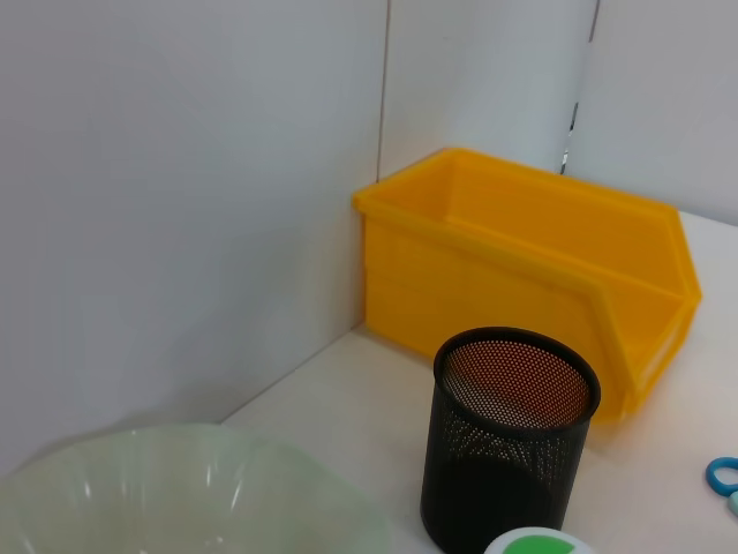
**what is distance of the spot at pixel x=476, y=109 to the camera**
Somewhere near 60.8 centimetres.

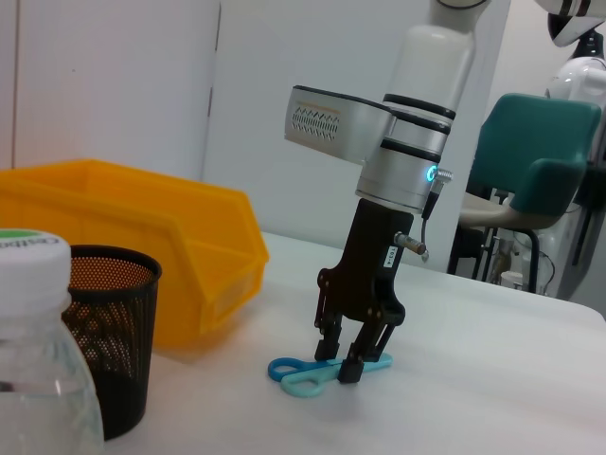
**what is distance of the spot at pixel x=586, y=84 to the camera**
Somewhere near 169.1 centimetres.

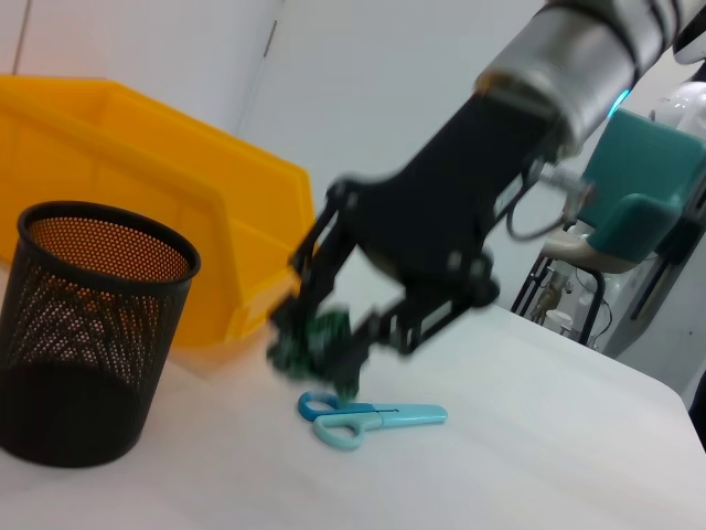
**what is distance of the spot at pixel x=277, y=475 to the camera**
Somewhere near 37.0 centimetres.

